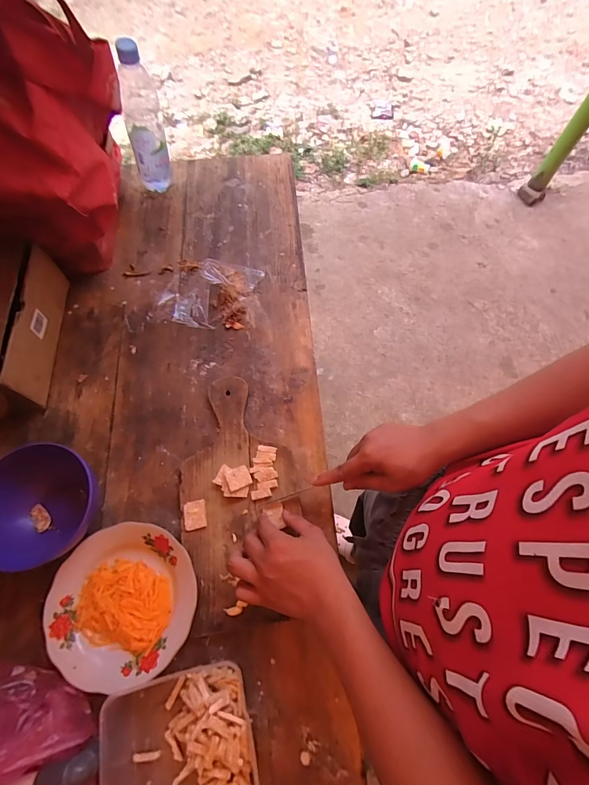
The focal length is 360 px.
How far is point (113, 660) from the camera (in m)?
0.44
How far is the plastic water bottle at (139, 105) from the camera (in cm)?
62.6
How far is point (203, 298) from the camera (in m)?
0.58
